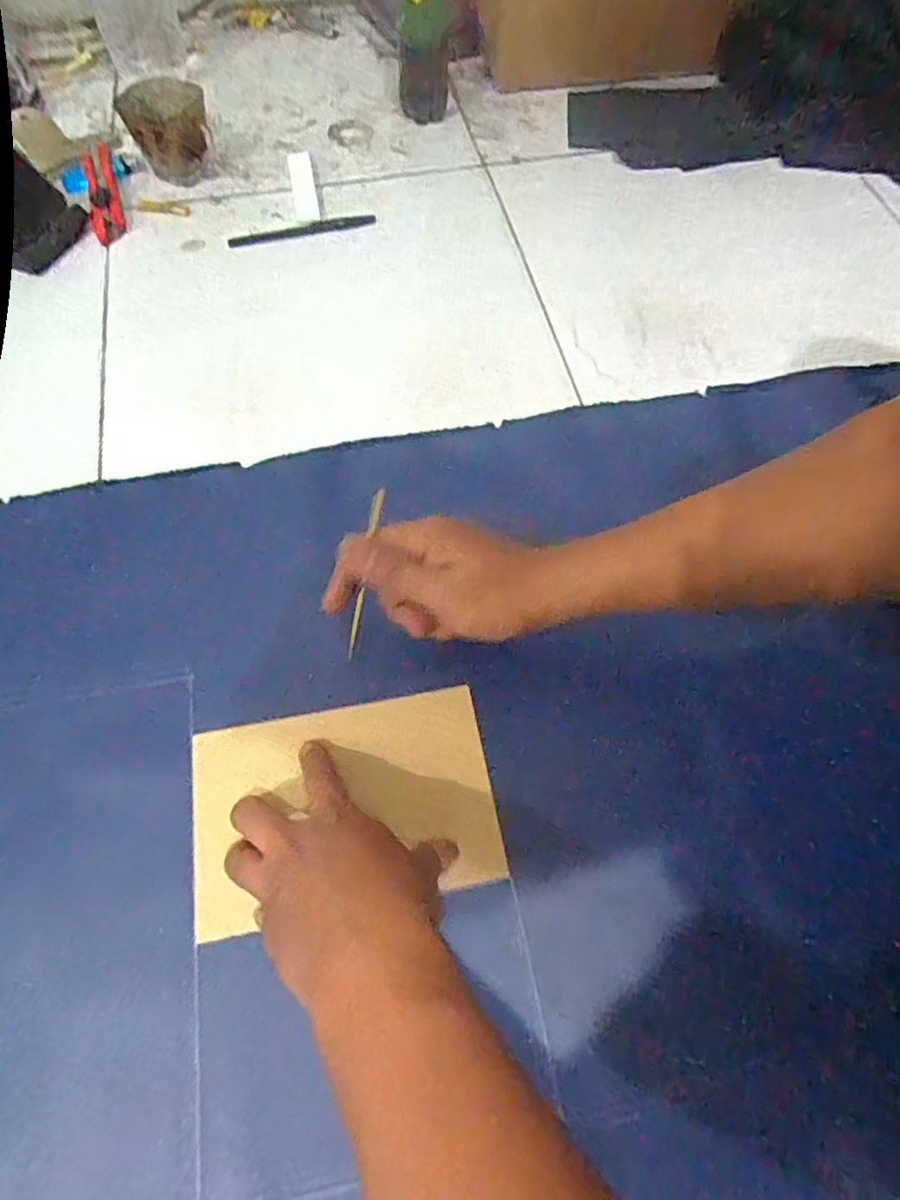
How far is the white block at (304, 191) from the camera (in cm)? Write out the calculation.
Edge pixels: (298, 152), (309, 222)
Actual size across the view ≈ 7.5 cm
Size in the image = sqrt((309 - 298)^2 + (222 - 152)^2) = 71 px
Focal length ≈ 620 px
Distance = focal length * actual size / size in the image = 620 * 7.5 / 71 = 65.5 cm
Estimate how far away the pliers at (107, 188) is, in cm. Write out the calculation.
Edge pixels: (93, 145), (113, 243)
Actual size across the view ≈ 10.1 cm
Size in the image = sqrt((113 - 93)^2 + (243 - 145)^2) = 100 px
Distance = focal length * actual size / size in the image = 620 * 10.1 / 100 = 62.6 cm
